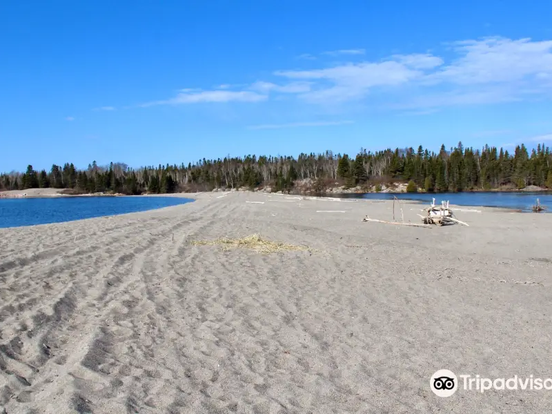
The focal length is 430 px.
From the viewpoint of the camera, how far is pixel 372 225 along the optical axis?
24549mm

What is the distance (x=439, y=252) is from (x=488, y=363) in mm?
10282

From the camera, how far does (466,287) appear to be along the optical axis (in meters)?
10.4

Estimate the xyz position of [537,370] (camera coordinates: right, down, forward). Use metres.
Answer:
(3.54, 2.22, 5.79)

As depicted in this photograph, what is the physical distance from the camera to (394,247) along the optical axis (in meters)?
16.5

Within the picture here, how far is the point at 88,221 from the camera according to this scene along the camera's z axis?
904 inches

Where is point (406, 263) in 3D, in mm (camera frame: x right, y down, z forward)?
(4013, 1750, 13106)

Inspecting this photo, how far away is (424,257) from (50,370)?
1217 cm

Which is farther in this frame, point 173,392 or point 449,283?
point 449,283

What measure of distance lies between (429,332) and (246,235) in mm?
11212

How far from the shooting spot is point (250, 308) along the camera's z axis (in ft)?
26.0

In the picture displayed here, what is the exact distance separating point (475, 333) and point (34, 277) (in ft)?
28.2

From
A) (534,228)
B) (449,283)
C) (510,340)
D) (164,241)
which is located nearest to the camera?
(510,340)

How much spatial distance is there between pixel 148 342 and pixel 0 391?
1.95m

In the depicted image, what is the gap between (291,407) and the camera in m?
4.52

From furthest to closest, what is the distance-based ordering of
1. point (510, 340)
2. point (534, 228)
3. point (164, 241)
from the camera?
1. point (534, 228)
2. point (164, 241)
3. point (510, 340)

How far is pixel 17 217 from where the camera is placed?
145ft

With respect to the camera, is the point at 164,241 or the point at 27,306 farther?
the point at 164,241

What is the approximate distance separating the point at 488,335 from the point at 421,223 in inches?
801

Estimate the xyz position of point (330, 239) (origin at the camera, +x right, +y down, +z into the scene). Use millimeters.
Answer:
(2242, 1360, 17663)

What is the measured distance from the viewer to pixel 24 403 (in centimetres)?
412

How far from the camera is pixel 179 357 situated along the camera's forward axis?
18.2ft

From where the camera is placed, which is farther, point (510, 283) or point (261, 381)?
point (510, 283)
